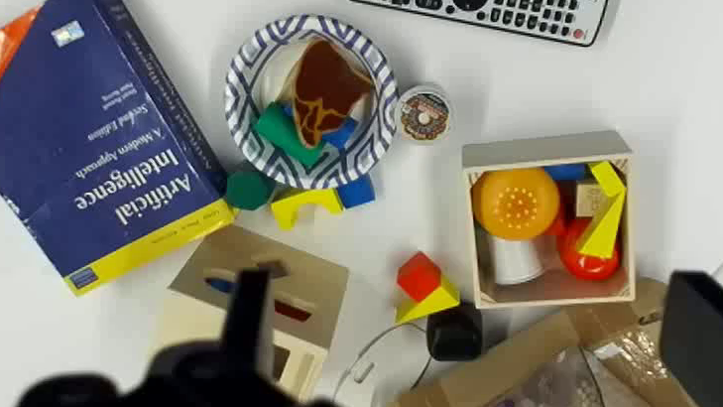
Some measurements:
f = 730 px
Q: distance between the blue block near (341, 132) and the white cup near (517, 260) in inches? Leave out the unit.
Answer: 7.6
Please determine how far apart the thick textbook near (79, 140) and the white plate near (240, 97) are. Measure in inches. Leave out the unit.
Answer: 5.8
How far from the camera would you say the white plate near (240, 97) is in inches? Leave out the unit.
Answer: 24.9
Work out how far the green block near (283, 130) is from the yellow arch near (294, 200). Measure in inches. Leave out the unit.
Answer: 2.6
Range to the small wooden box near (545, 151) in inches? Leave out the unit.
Answer: 24.1
What's the camera depth reading for the orange toy near (520, 203) in inches? Leave out the unit.
Answer: 24.1
distance from camera to the blue block near (341, 132) in inches? Leave out the unit.
Answer: 25.3
Please tell me the depth of the thick textbook near (79, 140) as seen from the camera. Measure in inches. Leave out the unit.
Answer: 24.9
